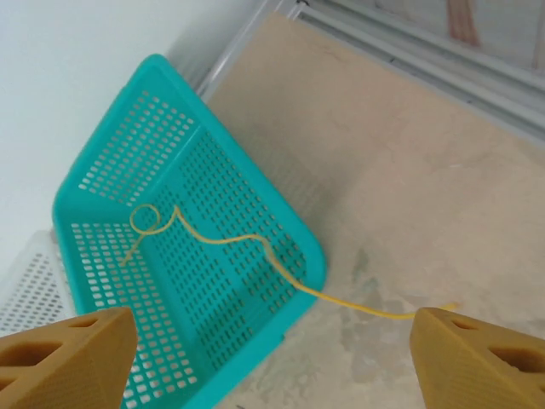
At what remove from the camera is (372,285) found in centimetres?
30.2

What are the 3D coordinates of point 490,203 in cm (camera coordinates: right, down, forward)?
(17.5, 0.1, 26.5)

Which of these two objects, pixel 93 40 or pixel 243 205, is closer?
pixel 243 205

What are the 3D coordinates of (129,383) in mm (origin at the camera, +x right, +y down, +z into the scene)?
(-141, 182, 334)

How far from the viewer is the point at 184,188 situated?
1.516 ft

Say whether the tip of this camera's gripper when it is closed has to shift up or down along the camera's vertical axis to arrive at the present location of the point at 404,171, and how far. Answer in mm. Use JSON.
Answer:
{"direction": "up", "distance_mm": 62}

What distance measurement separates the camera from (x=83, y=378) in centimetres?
7.2

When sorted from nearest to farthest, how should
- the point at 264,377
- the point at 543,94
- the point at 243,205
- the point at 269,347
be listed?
the point at 269,347, the point at 543,94, the point at 264,377, the point at 243,205

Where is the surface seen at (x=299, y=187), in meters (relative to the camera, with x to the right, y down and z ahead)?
(0.031, -0.016, 0.366)

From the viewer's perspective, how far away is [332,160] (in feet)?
1.153

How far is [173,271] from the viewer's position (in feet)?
1.453

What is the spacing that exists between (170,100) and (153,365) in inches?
12.42

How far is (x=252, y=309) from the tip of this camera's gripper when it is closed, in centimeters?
28.1

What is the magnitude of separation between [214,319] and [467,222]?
28.0 cm

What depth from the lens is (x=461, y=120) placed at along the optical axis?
289mm

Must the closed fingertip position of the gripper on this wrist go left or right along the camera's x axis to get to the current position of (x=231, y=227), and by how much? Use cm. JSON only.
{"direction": "left", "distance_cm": 4.8}

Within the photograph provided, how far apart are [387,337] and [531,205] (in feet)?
0.501

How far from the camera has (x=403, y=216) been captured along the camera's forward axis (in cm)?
30.0

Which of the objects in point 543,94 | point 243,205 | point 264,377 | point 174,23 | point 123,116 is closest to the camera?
point 543,94

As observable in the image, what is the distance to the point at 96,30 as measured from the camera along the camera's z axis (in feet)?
1.404

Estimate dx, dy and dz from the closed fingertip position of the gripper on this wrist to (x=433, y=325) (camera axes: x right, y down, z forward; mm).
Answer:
(40, -3, -11)

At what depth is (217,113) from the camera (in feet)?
1.522

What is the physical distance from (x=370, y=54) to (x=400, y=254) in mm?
232

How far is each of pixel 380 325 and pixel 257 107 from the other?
28.7 cm

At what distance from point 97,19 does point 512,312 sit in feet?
1.754

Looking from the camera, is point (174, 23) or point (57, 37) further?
point (174, 23)

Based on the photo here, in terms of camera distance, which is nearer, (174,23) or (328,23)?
(328,23)
